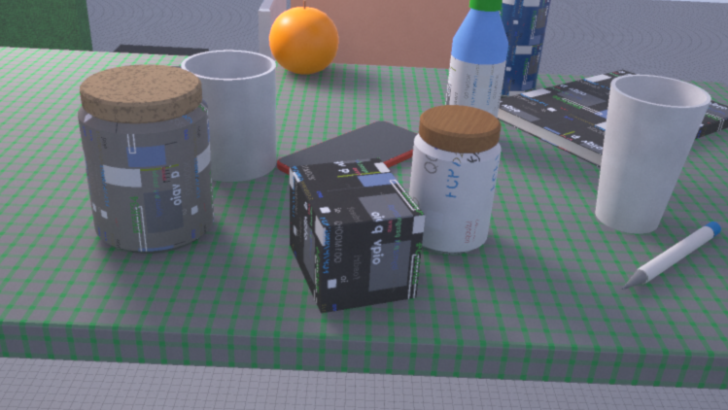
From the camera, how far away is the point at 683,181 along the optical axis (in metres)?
0.684

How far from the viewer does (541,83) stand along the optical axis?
0.910 m

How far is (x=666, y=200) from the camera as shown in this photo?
0.583 m

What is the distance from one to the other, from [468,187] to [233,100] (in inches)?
8.43

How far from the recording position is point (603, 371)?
47.0 centimetres

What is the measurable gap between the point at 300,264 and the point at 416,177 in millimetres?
106

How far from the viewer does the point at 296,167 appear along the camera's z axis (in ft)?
1.692

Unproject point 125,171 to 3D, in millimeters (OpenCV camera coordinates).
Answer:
(-162, -23, 491)

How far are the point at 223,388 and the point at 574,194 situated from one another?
1067 mm

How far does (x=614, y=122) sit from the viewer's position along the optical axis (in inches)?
22.17

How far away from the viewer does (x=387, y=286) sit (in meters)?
0.485

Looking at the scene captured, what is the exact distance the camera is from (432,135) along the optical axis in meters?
0.510

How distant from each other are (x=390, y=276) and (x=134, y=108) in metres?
0.201

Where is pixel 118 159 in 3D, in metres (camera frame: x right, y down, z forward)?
(-0.166, -0.030, 0.487)

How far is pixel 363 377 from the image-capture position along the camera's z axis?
61.65 inches

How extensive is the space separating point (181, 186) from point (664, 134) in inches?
14.00

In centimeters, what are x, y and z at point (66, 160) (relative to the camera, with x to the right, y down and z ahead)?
(-27.0, -4.0, 65.5)
